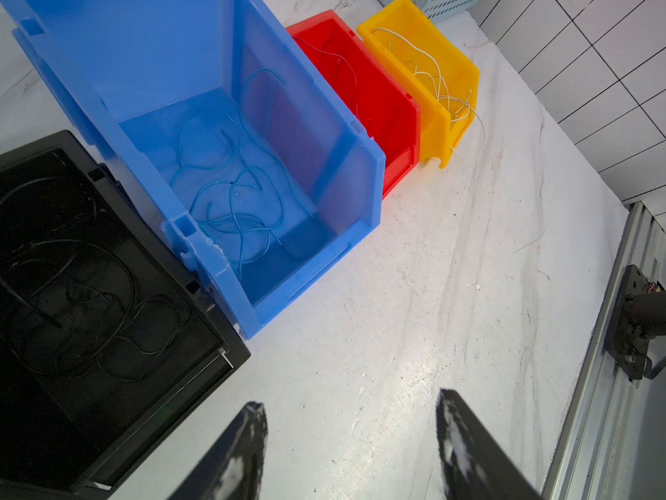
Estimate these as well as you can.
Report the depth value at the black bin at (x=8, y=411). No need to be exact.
15 cm
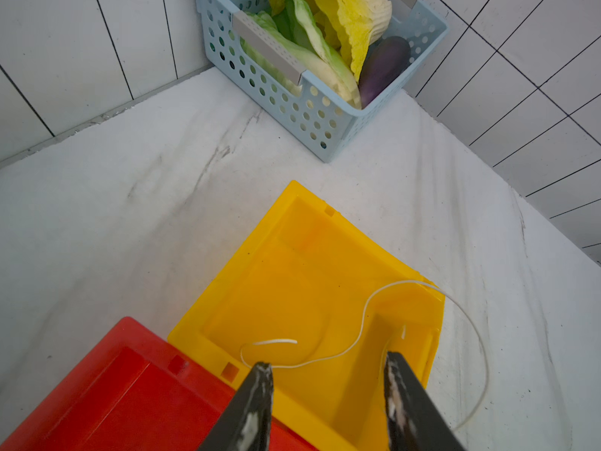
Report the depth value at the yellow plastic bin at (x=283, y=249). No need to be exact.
24 cm
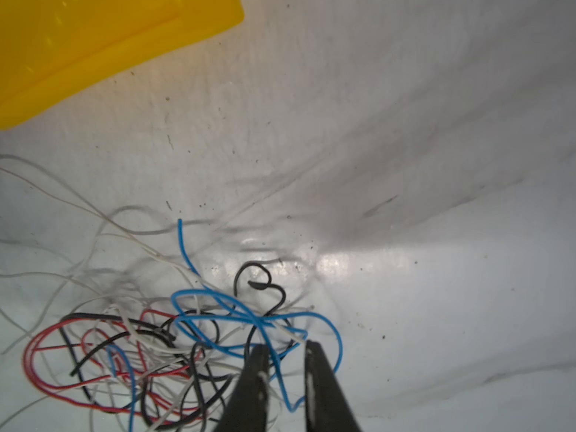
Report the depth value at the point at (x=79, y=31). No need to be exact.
8 cm
